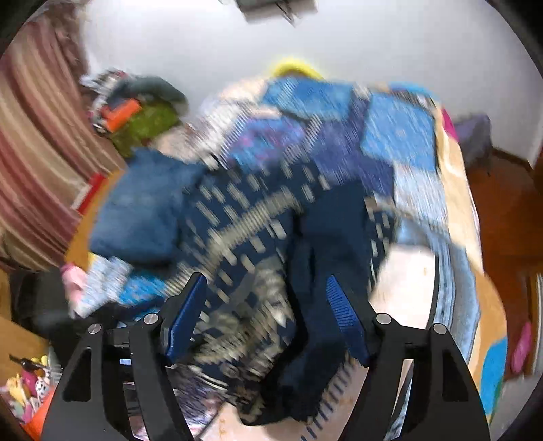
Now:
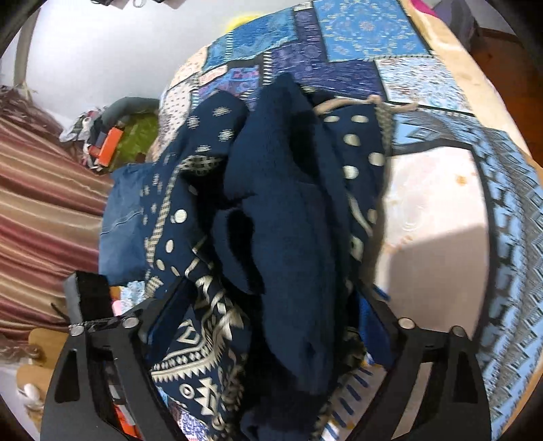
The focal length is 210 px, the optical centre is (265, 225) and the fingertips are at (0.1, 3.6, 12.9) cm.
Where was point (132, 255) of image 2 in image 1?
[147, 237]
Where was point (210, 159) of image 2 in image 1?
[303, 211]
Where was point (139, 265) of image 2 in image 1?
[155, 249]
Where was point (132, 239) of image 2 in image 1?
[148, 222]
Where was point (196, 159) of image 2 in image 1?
[296, 207]
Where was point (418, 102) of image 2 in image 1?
[413, 212]
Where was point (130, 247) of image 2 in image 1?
[145, 229]
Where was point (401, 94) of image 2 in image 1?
[404, 202]
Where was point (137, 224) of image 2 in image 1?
[157, 211]
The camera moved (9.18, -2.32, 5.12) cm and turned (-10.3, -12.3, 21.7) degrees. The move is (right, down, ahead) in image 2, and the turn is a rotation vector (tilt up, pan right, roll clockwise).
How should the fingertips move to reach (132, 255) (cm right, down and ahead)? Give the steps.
In image 1: (147, 237)
Lens distortion: too large to triangulate
Depth by eye ≈ 25.1 cm
Right of the camera ≈ -18.6 cm
Down from the camera ≈ 4.3 cm
Offset = (right, down, depth) - fingertips = (-18.6, 4.3, 25.1) - (0.1, 3.6, 12.9) = (-18.7, 0.7, 12.2) cm
If I closed now, would that point be between the fingertips? no
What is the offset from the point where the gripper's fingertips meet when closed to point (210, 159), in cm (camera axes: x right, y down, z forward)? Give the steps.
In image 1: (303, 211)
Lens distortion: small
Without the rotation = (303, 211) rotated by (10.3, 12.3, -21.7) degrees = (337, 147)
Disparity in x = 337 - 210 = 127 px
Pixels from centre = 337 - 265 = 72 px
Depth = (focal length * move right - pixels from centre * move ahead) / disparity = (210 * 9.18 - 72 * 5.12) / 127 = (1927.8 - 368.64) / 127 = 1559.16 / 127 = 12.3 cm
Right of the camera ≈ -3.4 cm
Down from the camera ≈ -4.1 cm
Offset = (right, down, depth) - fingertips = (-3.4, -4.1, 12.3) - (0.1, 3.6, 12.9) = (-3.5, -7.7, -0.6) cm
If I closed now, would that point be between the fingertips? no
